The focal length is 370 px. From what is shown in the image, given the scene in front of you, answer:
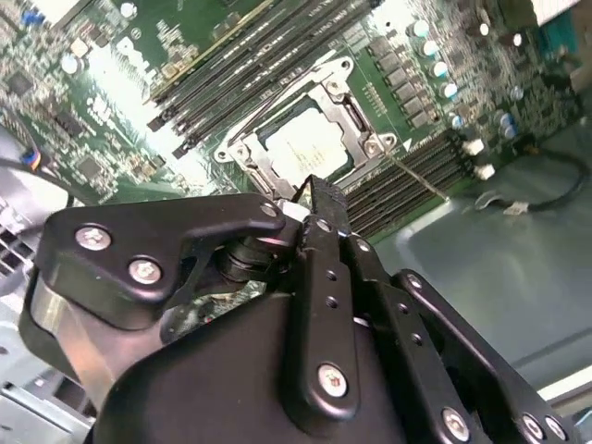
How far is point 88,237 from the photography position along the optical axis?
7.2 cm

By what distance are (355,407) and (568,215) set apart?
20.0cm

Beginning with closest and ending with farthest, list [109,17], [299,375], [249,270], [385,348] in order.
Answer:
[299,375], [385,348], [249,270], [109,17]

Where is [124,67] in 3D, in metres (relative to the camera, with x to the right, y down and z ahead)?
(-0.101, -0.090, 0.215)

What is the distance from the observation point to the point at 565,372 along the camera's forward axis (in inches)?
5.63

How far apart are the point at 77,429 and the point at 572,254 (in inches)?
12.14

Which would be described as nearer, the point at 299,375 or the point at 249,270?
the point at 299,375

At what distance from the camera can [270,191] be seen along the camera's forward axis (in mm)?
249

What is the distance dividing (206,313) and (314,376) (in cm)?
24.0

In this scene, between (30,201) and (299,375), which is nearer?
(299,375)

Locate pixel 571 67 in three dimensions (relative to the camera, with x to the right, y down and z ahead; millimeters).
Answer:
(162, -89, 213)

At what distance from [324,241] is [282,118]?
130 millimetres

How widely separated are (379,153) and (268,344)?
7.64 inches

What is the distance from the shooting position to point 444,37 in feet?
0.716

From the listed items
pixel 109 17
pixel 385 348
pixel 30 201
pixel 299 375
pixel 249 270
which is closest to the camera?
pixel 299 375

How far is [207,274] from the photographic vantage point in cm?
11.0

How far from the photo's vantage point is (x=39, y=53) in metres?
0.209

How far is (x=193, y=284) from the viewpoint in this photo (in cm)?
10.1

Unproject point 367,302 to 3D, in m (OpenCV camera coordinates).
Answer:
(0.021, 0.024, 0.103)

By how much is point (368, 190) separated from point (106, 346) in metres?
0.214

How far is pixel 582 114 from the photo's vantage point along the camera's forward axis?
24.4 centimetres

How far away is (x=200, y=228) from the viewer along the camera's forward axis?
9.2cm
